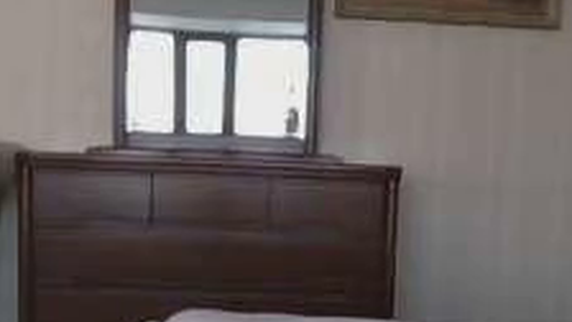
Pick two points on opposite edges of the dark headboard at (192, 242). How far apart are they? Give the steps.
Actual size: about 112.2 cm
Edges: (21, 242), (394, 242)
Apparent size = 394 - 21 = 373 px
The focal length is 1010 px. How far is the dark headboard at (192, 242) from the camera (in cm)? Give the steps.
Distance from the camera = focal length * actual size / apparent size = 1010 * 112.2 / 373 = 303.8 cm
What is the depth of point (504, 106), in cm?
357.5
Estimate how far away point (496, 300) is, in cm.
366.9
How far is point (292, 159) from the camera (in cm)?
323.6
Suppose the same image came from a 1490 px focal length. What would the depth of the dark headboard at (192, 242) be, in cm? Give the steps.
Distance from the camera = focal length * actual size / apparent size = 1490 * 112.2 / 373 = 448.2 cm
